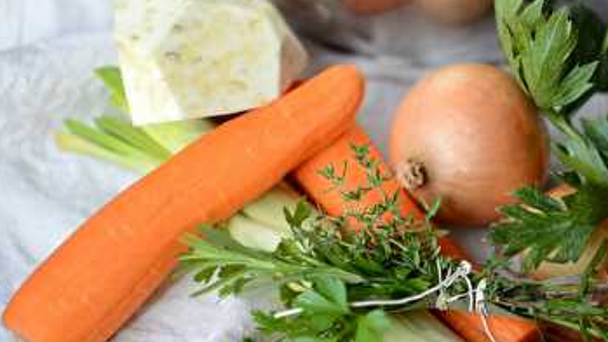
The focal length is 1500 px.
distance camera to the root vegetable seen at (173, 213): 58 centimeters.
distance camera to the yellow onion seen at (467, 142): 59 centimeters.
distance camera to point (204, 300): 59 centimeters.
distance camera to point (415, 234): 55 centimeters.
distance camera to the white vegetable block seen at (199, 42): 60 centimeters.
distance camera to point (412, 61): 70 centimeters.
